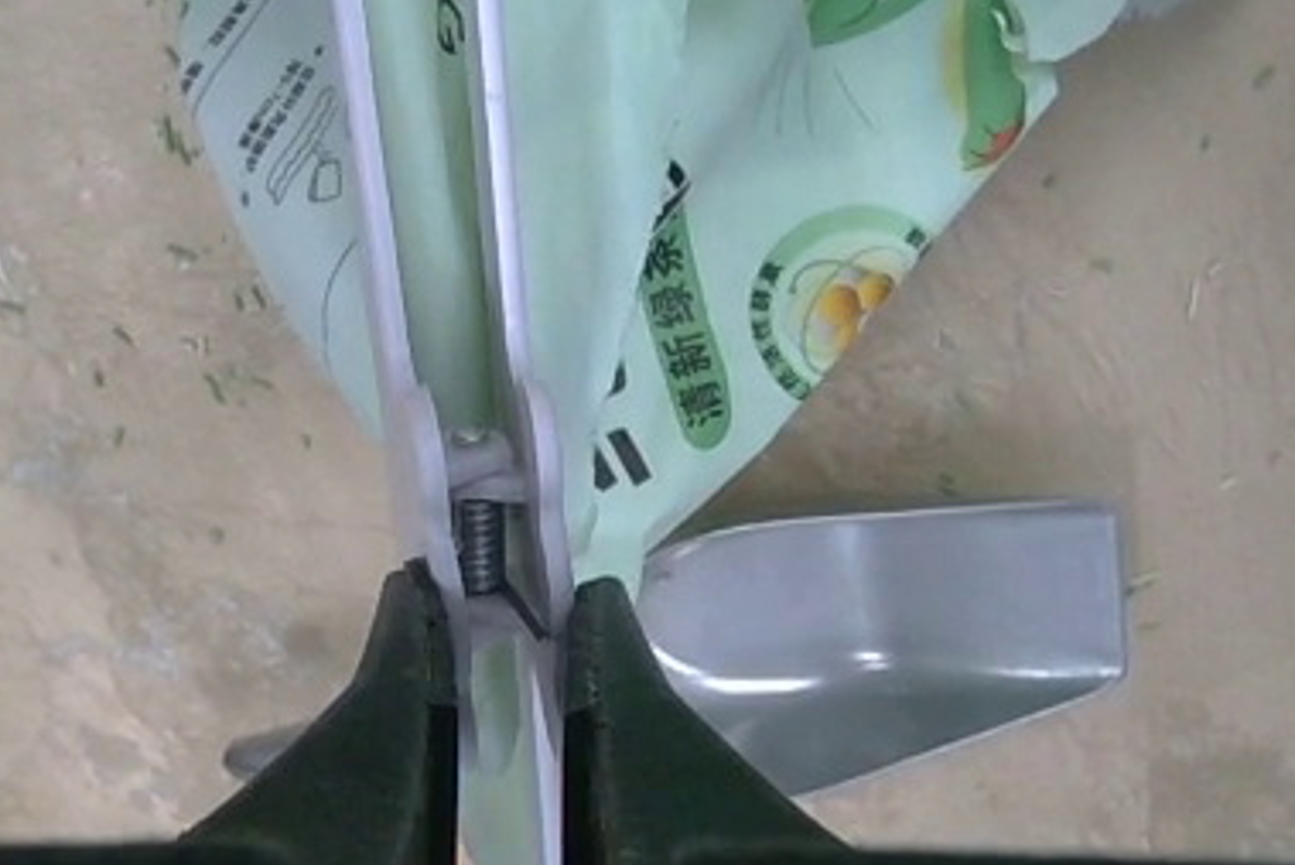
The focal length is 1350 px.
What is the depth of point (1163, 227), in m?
0.331
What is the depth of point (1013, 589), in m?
0.343
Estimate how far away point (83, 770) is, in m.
0.403
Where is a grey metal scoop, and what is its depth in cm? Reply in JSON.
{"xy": [852, 647], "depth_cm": 36.7}
